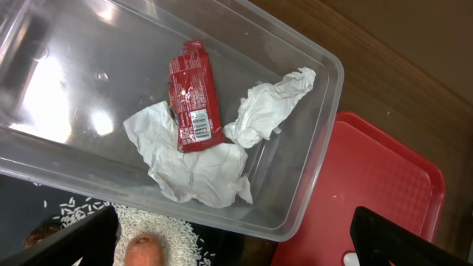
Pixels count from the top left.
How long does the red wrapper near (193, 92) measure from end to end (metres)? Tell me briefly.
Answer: I'd put the red wrapper near (193, 92) at 0.120 metres.
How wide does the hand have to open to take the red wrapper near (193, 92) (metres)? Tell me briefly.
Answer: Somewhere near 0.049 metres.
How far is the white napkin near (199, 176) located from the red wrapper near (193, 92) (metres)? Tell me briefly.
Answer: Somewhere around 0.089 metres.
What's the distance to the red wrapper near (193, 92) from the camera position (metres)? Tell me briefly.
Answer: 0.249 metres or so.
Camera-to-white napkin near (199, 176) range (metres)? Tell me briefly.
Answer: Depth: 0.260 metres.
